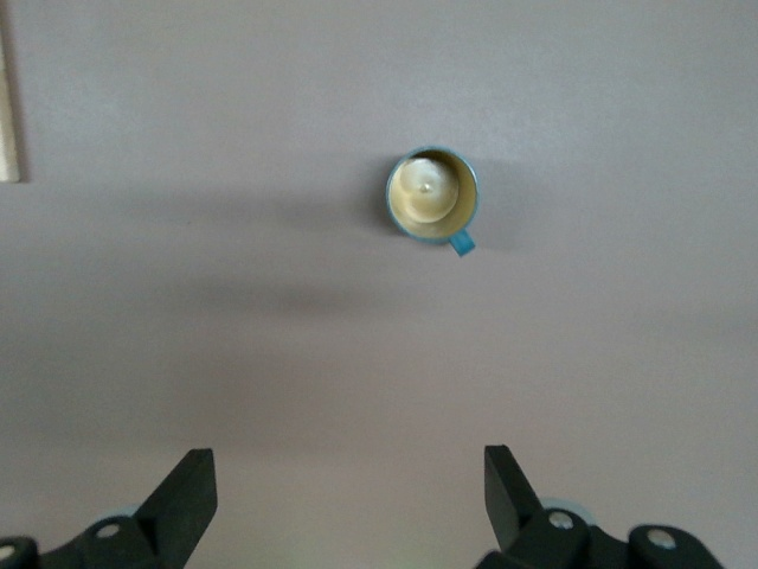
Operator question: how far should I jog the arm left/right and up/down to center on the cup?
Right: 6.8 cm, up: 12.1 cm.
What advance is still needed to bring the fingertips level with the cup?
33.9 cm.
